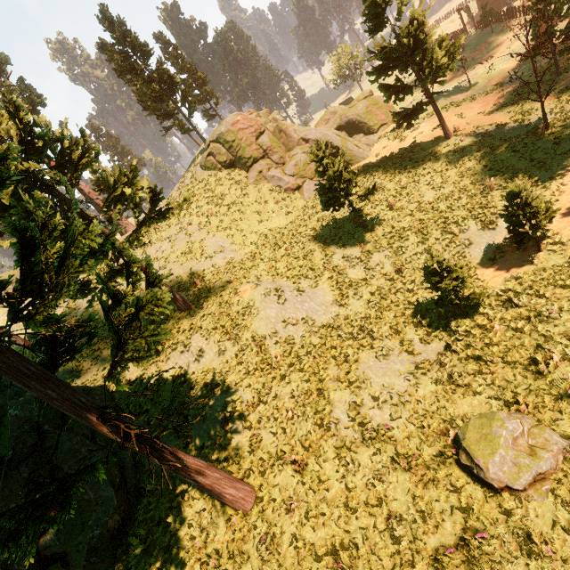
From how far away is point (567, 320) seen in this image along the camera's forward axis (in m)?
9.37

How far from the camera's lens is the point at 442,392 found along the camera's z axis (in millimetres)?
9500

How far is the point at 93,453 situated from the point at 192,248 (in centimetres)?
1920

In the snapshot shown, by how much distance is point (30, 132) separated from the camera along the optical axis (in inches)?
543

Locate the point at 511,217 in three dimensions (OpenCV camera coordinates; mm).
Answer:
(9687, -2874, 12180)

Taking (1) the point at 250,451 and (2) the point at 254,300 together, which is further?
(2) the point at 254,300

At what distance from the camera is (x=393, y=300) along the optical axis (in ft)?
47.1

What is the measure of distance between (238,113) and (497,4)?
5531 cm

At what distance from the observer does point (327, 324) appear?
1435cm

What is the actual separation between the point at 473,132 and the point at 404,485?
24736 millimetres

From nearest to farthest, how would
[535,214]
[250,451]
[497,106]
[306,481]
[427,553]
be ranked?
[427,553] < [306,481] < [250,451] < [535,214] < [497,106]

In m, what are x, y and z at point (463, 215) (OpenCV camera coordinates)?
(9.90, -3.83, 15.80)

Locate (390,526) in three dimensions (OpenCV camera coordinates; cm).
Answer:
(260, 595, 702)

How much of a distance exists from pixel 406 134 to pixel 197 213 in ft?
76.4

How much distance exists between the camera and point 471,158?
63.7ft

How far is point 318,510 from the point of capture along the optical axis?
26.7ft

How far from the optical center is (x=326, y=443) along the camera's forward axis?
9602 millimetres

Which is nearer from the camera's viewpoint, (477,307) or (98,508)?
(98,508)

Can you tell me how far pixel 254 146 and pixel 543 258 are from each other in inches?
997

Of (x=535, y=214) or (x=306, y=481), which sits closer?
(x=306, y=481)

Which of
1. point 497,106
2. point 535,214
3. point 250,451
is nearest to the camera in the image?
point 250,451

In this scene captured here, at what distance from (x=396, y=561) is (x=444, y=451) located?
2.87 m

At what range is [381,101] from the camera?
35.9 meters
